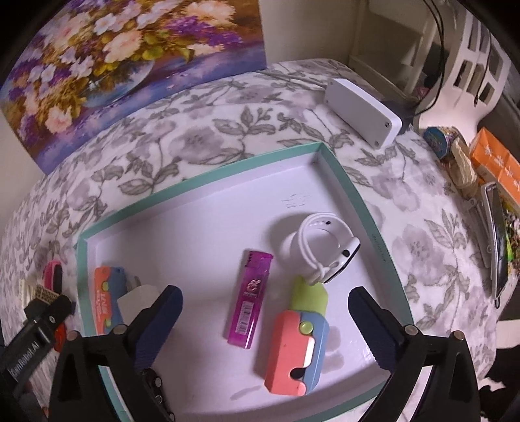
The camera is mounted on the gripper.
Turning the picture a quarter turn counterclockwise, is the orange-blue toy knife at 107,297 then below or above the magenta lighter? Below
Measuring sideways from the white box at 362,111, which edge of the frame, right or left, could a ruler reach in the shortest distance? Right
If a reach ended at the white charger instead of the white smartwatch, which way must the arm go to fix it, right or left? Right
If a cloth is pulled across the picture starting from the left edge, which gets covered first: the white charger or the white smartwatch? The white charger
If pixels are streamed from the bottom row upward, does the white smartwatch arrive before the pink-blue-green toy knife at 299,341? No
